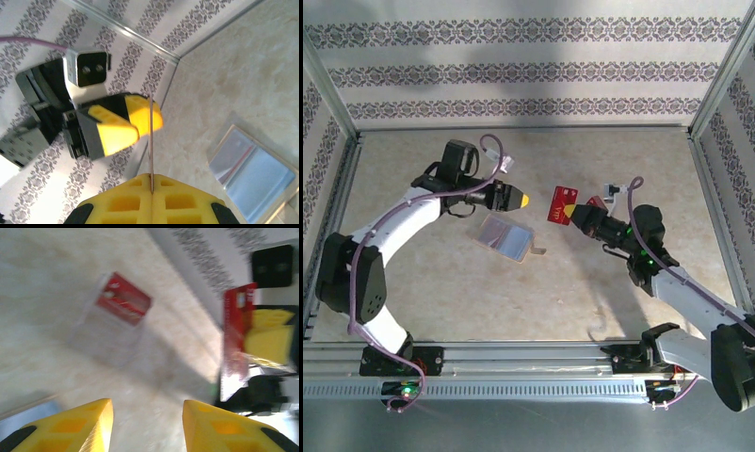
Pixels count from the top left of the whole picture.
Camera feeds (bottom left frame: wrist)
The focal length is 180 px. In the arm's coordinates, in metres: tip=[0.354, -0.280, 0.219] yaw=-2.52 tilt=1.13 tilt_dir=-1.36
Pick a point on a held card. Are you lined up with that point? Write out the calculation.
Held card: at (236, 340)
Spot straight below the gripper: (43, 430)
Error right in the image ≈ 0.064 m
Error up in the image ≈ 0.052 m
Image right, in the arm's axes = (cos(yaw), sin(yaw)) = (cos(-2.52), sin(-2.52)) = (-0.813, -0.582)
Image up, in the arm's axes = (-sin(yaw), cos(yaw)) = (0.582, -0.813)
Move = error right × image right + error up × image up = 0.064 × (-0.813, -0.582) + 0.052 × (0.582, -0.813) = (-0.022, -0.080) m
New position = tip + move = (0.354, -0.280) + (-0.022, -0.080) = (0.332, -0.360) m
Length of the move = √((-0.022)² + (-0.080)²) = 0.083 m
Lined up (within 0.02 m)? 0.083 ≥ 0.02, so no
